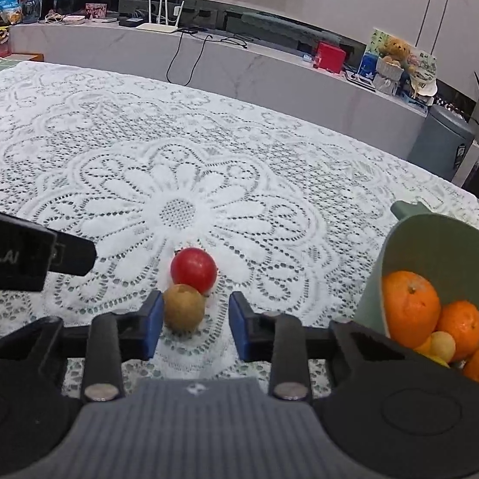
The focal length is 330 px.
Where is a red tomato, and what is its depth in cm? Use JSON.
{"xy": [193, 267], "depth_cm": 19.4}
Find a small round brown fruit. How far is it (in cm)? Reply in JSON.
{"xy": [184, 304], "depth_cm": 17.2}
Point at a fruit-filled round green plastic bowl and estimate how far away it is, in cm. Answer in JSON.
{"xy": [466, 265], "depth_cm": 17.9}
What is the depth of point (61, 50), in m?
1.56
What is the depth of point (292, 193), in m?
0.31
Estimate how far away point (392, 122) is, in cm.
128.5
